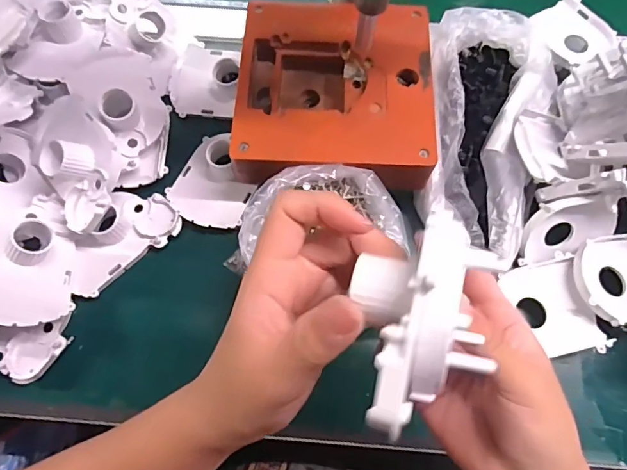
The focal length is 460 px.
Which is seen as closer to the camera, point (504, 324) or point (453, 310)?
point (453, 310)

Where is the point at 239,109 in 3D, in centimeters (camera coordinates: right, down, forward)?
(-5.6, -9.4, 34.3)

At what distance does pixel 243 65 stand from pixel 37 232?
19.4cm

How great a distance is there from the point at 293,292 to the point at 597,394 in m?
0.28

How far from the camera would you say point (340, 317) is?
16.1cm

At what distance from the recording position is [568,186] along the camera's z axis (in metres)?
0.34

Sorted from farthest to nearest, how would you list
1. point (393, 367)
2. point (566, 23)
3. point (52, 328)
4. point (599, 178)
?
point (566, 23), point (52, 328), point (599, 178), point (393, 367)

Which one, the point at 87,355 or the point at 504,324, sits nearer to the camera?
the point at 504,324

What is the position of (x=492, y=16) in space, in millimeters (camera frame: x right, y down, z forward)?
(155, -189, 388)

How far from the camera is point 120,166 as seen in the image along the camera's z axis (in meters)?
0.35

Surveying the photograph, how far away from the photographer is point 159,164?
0.39m

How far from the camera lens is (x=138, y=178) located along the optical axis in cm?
38.2

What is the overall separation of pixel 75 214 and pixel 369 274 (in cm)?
26.6

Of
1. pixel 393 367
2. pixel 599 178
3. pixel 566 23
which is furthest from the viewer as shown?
pixel 566 23

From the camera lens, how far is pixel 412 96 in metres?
0.35

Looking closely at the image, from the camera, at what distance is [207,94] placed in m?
0.41

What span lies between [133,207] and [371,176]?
201 mm

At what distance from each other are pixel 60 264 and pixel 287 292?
0.781ft

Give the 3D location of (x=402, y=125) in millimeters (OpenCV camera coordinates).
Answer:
(66, -82, 338)

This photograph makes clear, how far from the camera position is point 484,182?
36.2 cm

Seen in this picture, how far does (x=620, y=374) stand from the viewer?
1.149ft

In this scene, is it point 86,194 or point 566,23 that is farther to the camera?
point 566,23

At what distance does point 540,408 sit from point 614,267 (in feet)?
0.65
